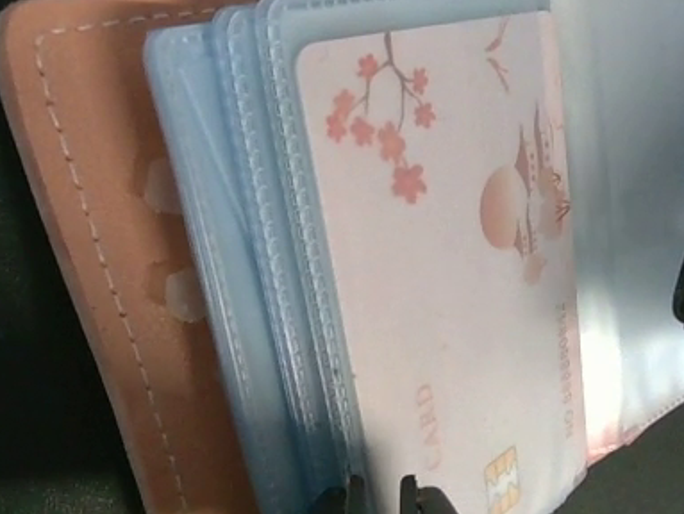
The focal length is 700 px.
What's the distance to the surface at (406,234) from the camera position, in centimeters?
9.2 centimeters.
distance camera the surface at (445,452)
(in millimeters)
103 millimeters.
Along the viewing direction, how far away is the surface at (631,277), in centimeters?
13.4 centimeters.
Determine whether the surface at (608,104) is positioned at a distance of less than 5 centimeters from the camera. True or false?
False.
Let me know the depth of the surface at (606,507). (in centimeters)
16.1 centimeters.
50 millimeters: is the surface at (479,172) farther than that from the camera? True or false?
True.
